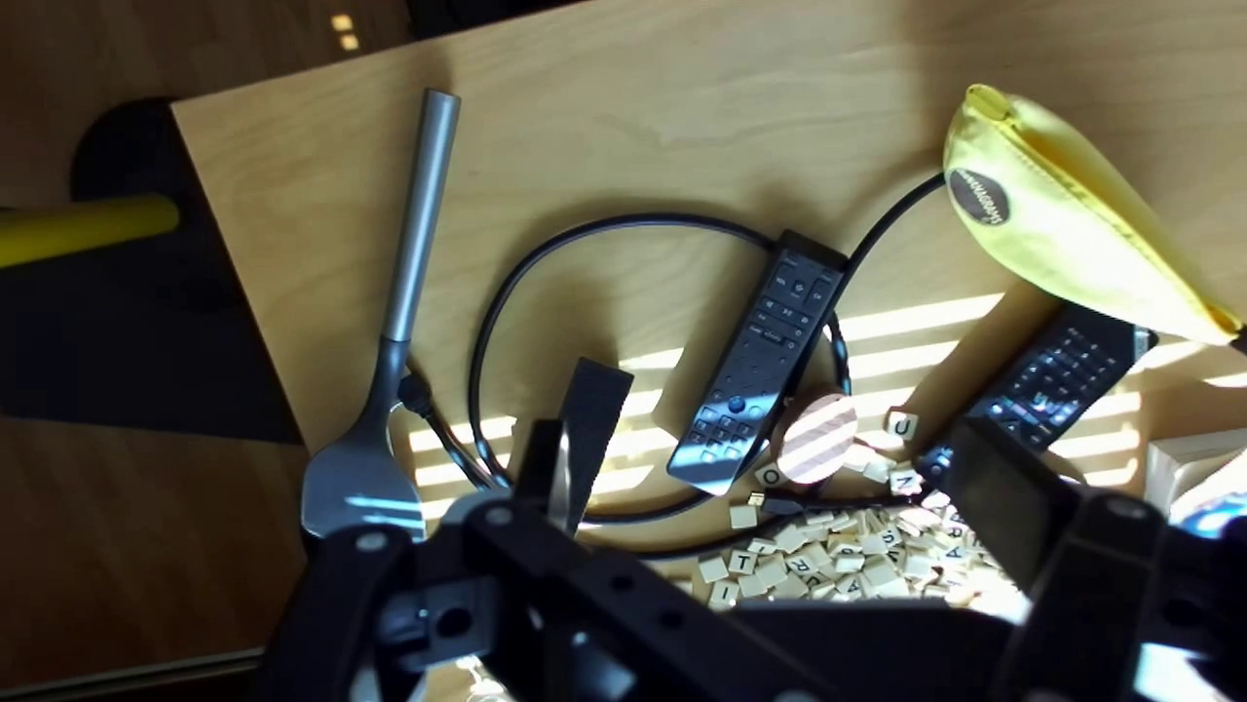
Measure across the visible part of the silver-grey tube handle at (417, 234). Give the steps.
True size ≈ 15.7 cm
Opposite edges: (399, 341), (443, 93)
Size in the image = √((443 − 399)² + (341 − 93)²) = 252 px
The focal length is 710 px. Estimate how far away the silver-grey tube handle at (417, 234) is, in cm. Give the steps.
Depth = focal length × true size ÷ size in the image = 710 × 15.7 ÷ 252 = 44.2 cm
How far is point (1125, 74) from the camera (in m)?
0.424
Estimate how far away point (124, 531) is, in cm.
146.3
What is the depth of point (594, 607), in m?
0.087
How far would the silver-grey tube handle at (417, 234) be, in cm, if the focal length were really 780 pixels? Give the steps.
Depth = focal length × true size ÷ size in the image = 780 × 15.7 ÷ 252 = 48.6 cm
